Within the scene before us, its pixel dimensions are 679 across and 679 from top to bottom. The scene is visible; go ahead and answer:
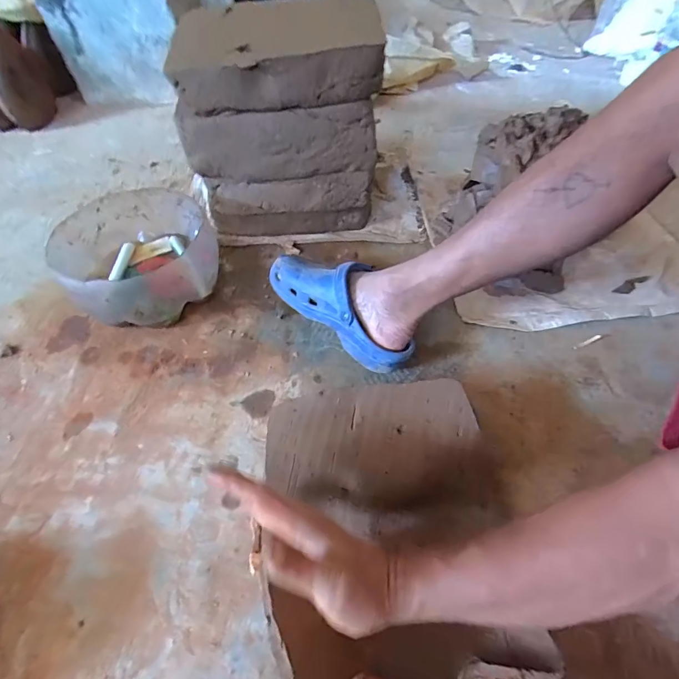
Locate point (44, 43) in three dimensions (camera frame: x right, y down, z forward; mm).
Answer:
(-840, -842, 1086)

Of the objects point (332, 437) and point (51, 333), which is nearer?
point (332, 437)

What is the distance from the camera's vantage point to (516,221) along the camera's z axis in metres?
0.417

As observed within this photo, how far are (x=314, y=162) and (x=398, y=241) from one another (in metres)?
0.224

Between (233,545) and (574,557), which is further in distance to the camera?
(233,545)

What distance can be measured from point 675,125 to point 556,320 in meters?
0.331

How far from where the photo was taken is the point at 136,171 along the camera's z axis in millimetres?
916

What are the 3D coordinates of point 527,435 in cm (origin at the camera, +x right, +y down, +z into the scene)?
(24.8, 12.7, 50.4)

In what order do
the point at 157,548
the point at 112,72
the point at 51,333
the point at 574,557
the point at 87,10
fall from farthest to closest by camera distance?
1. the point at 112,72
2. the point at 87,10
3. the point at 51,333
4. the point at 157,548
5. the point at 574,557

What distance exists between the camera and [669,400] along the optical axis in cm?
51.0

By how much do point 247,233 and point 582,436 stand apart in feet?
2.125

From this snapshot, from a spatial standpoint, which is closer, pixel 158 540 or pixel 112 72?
pixel 158 540

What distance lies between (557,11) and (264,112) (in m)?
1.655

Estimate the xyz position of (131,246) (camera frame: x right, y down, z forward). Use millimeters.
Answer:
(-376, -168, 691)

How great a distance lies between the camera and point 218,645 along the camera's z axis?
38.1 centimetres

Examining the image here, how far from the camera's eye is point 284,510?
29.0 cm

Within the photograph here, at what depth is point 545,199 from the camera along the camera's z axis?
15.69 inches

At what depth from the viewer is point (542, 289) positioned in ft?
2.121

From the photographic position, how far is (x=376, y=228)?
75.9 centimetres

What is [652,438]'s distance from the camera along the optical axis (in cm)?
48.5

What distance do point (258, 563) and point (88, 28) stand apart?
4.534ft

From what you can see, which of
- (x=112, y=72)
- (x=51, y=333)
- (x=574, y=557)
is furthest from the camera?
(x=112, y=72)

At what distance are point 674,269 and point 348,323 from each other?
22.91 inches
